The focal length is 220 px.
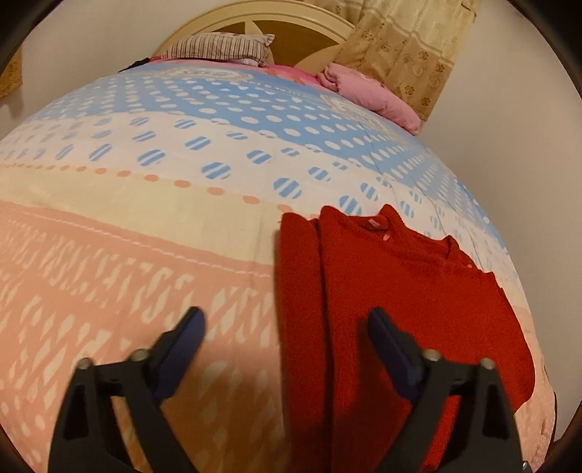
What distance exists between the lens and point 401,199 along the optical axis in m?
0.296

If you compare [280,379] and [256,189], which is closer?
[280,379]

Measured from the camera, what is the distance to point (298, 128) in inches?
13.84

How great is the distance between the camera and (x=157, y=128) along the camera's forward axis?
22.0 centimetres

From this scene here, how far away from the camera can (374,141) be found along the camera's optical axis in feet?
1.536

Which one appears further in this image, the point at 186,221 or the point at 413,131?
the point at 413,131

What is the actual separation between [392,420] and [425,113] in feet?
6.216

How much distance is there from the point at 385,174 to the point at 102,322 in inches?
16.32

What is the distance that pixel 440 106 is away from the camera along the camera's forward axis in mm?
1177

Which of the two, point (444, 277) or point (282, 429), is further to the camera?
point (444, 277)

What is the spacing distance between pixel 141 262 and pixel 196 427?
10.5 centimetres

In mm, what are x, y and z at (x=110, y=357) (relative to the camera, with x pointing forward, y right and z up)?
(85, -96, -60)

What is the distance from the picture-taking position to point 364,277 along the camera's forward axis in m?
0.153

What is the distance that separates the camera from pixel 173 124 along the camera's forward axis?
233mm

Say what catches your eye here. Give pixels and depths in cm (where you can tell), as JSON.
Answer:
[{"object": "striped pillow", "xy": [222, 49]}, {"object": "cream headboard", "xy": [276, 22]}, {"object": "small red knit sweater", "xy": [400, 291], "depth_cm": 16.6}, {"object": "patterned bedspread", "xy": [145, 237], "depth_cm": 13.6}, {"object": "pink bundled blanket", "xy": [370, 95], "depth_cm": 83.6}]

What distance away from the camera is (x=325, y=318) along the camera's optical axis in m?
0.121

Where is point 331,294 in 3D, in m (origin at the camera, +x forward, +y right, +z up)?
(0.126, 0.027, -0.026)

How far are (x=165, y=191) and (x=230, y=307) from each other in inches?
4.47
